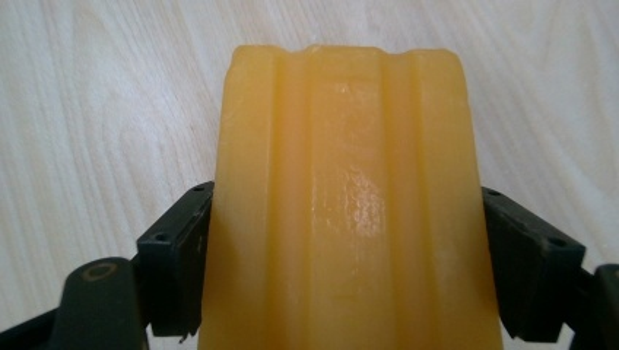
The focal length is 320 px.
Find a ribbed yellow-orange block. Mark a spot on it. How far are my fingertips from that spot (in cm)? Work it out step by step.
Where the fingertips would meet: at (334, 193), depth ≈ 11.2 cm
Ribbed yellow-orange block: at (349, 258), depth ≈ 7.5 cm
Ahead = object depth − fingertip depth = 7.5 − 11.2 = -3.7 cm
Right of the fingertips ≈ 0.1 cm
Down from the fingertips ≈ 1.3 cm
Distance = √(ahead² + right² + down²) = √((-3.7)² + 0.1² + 1.3²) = 3.9 cm
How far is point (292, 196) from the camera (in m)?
0.078
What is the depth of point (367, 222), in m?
0.077
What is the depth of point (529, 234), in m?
0.066
